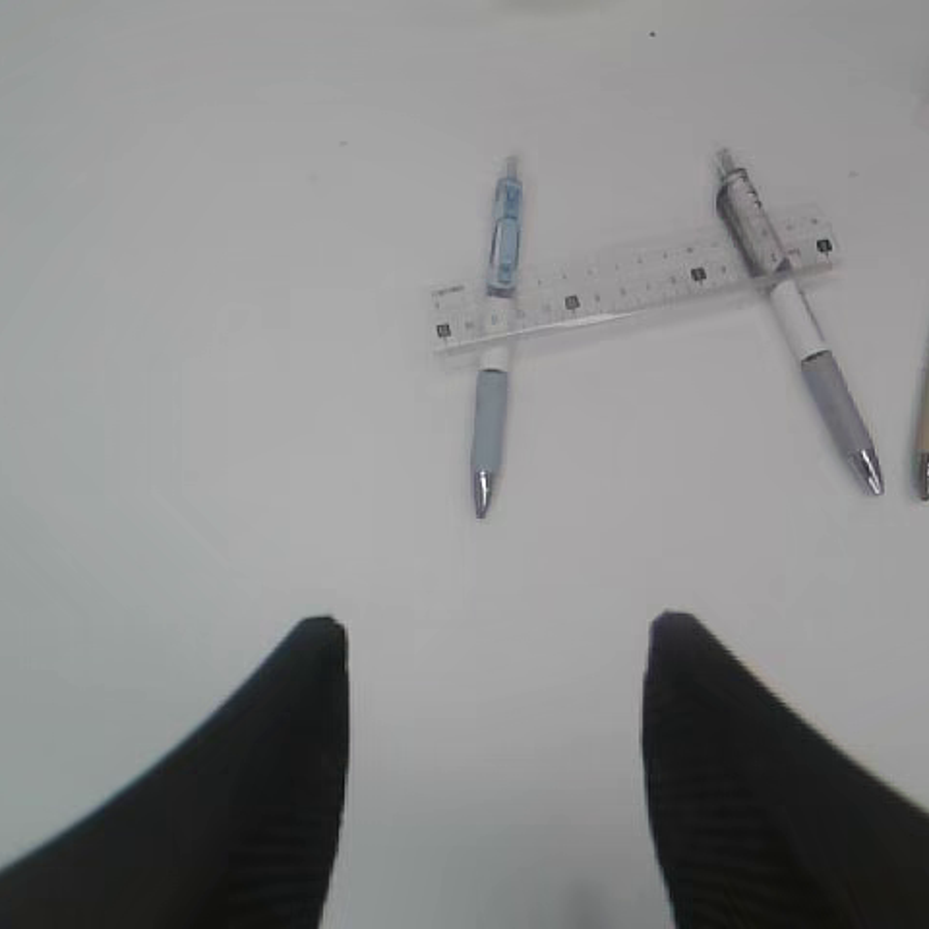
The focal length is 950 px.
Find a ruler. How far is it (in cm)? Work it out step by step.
Position in the image: (620, 281)
Opposite edges: (430, 322), (832, 237)
Size in pixels = sqrt((832 - 430)^2 + (322 - 237)^2) = 411 px
True size ≈ 15.8 cm
Distance from the camera = focal length * true size / size in pixels = 950 * 15.8 / 411 = 36.5 cm
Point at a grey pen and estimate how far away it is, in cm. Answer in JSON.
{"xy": [740, 208], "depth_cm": 37.6}
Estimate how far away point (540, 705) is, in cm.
32.7
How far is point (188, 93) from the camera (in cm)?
40.8
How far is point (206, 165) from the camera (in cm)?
39.6
